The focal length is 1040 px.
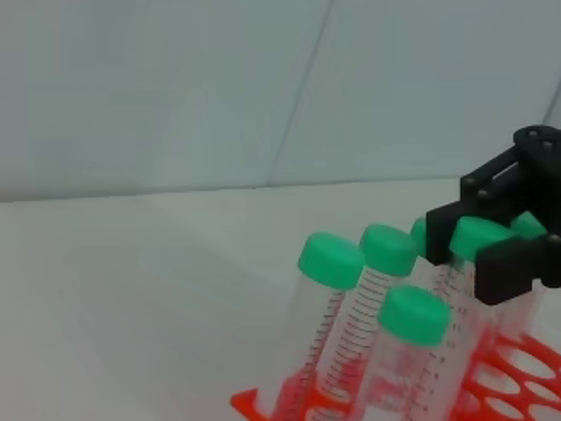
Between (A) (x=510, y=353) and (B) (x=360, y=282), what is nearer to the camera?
(B) (x=360, y=282)

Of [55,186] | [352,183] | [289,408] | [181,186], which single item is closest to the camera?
[289,408]

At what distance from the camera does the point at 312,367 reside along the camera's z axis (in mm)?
364

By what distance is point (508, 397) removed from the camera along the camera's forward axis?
0.454 m

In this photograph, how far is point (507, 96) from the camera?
3.148 ft

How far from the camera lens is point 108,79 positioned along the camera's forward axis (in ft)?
1.993

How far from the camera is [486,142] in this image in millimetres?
976

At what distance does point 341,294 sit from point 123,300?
20.4cm

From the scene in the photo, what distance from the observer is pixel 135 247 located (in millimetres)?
590

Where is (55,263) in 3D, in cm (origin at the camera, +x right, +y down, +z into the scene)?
(-11.7, 2.8, 53.9)

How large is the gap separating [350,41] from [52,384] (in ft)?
1.315

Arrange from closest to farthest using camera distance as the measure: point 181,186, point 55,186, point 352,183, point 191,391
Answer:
point 191,391
point 55,186
point 181,186
point 352,183

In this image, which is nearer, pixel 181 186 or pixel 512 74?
pixel 181 186

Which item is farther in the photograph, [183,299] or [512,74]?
[512,74]

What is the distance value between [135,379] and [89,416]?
40mm

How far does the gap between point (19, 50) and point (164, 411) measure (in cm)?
22.1

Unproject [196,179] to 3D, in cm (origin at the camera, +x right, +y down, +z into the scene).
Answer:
(-5.7, -2.1, 70.7)

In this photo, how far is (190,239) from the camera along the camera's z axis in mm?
628

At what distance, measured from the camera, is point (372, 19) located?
0.761 meters

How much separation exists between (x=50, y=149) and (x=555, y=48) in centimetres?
55.7

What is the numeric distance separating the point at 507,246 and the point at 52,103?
1.025 feet

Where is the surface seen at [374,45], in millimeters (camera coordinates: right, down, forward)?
(71, -125, 778)

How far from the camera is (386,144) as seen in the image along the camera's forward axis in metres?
0.856
